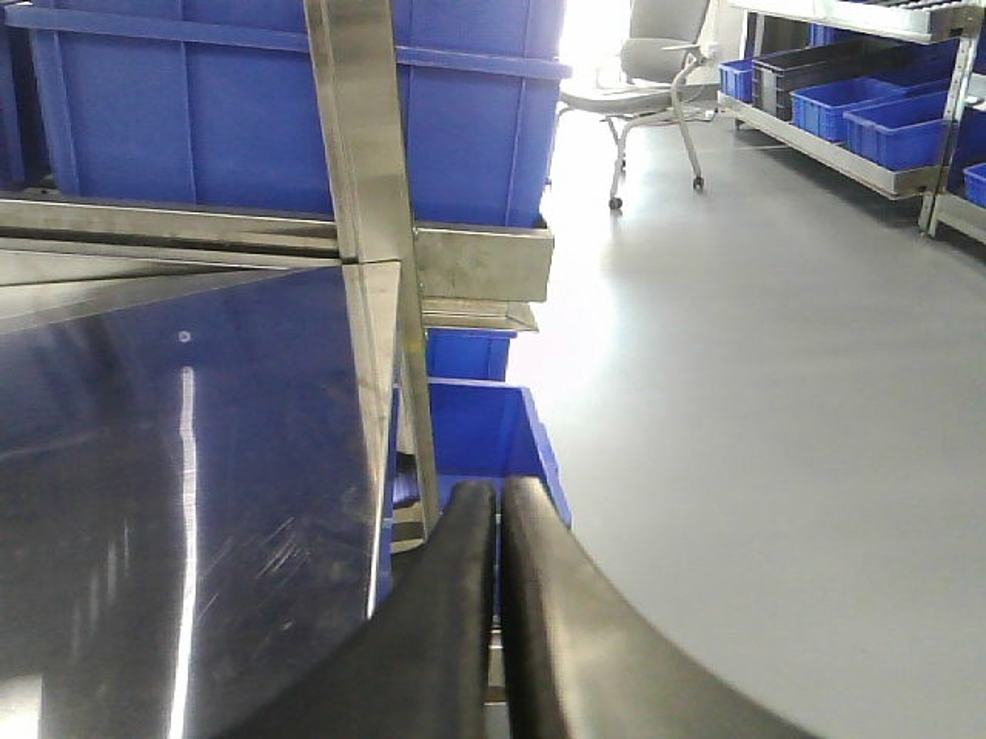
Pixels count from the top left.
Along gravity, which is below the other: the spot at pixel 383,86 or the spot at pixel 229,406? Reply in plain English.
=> The one that's lower is the spot at pixel 229,406.
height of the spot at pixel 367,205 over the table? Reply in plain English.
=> Measured up from the table, the spot at pixel 367,205 is at 5.1 cm.
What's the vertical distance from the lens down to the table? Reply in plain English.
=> The lens's height over the table is 23.6 cm.
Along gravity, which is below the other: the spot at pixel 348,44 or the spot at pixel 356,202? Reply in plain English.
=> Of the spot at pixel 348,44 and the spot at pixel 356,202, the spot at pixel 356,202 is lower.
